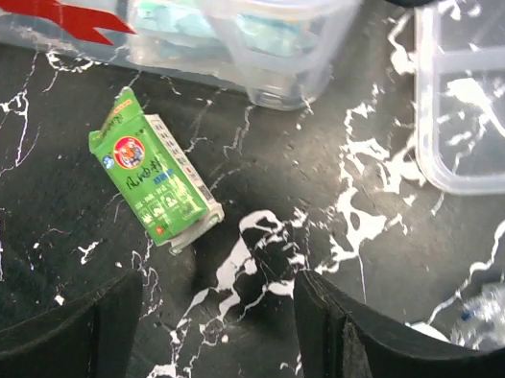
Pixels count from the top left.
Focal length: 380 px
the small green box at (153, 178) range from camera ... 178 mm
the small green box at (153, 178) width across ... 37 mm
